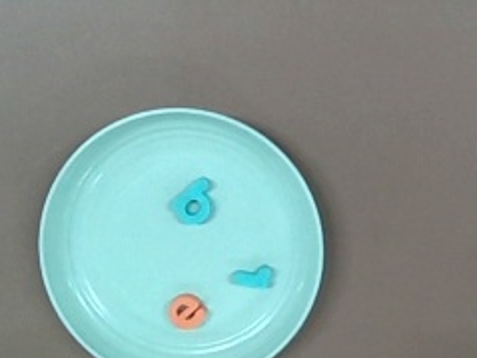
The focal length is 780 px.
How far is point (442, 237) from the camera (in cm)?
55.6
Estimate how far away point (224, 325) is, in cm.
56.3
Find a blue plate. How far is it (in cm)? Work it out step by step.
Position in the image: (178, 225)
Edges: (40, 248), (322, 248)
Span in pixels = 322 - 40 = 282 px
Real span ≈ 19.8 cm
Distance = focal length × real span / span in pixels = 780 × 19.8 / 282 = 54.8 cm
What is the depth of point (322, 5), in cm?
53.4
